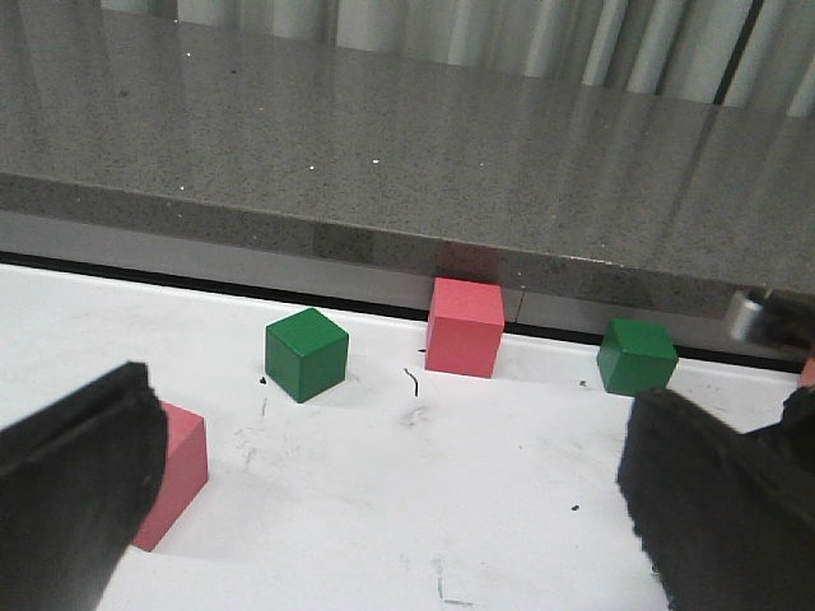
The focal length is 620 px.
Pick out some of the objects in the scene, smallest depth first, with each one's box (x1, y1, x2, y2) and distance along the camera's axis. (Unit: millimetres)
red block: [132, 402, 209, 551]; 384 mm
green block: [265, 308, 349, 402]; 469 mm
red block: [425, 279, 504, 378]; 512 mm
green block: [597, 318, 679, 396]; 526 mm

